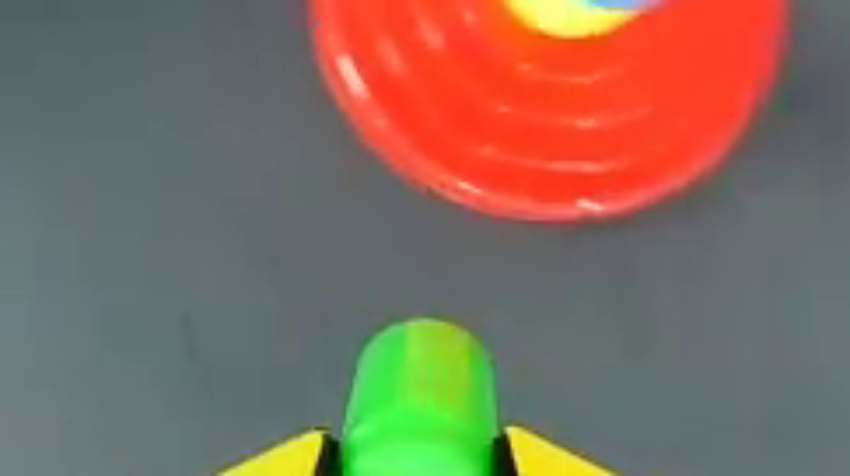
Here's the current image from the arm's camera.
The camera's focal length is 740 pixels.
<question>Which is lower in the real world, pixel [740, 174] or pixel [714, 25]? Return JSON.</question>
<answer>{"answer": "pixel [740, 174]"}</answer>
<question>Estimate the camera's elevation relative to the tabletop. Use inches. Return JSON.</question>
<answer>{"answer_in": 10.3}</answer>
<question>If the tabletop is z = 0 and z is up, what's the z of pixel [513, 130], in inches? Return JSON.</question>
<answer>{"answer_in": 0.9}</answer>
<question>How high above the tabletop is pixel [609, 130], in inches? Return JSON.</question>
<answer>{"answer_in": 0.8}</answer>
